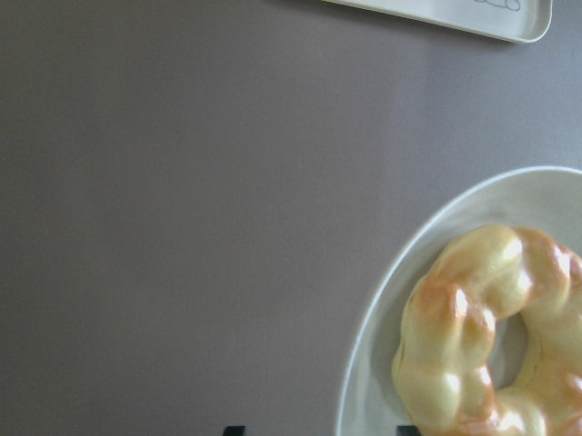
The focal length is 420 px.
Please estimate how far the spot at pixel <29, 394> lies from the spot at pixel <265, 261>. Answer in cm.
around 19.9 cm
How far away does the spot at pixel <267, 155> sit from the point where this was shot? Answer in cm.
around 35.4 cm
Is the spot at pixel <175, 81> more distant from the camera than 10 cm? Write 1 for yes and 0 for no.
1
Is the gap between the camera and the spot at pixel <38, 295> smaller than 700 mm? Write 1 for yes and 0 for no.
1
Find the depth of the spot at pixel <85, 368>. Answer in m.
around 0.316 m
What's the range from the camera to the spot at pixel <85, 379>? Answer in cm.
around 31.6 cm
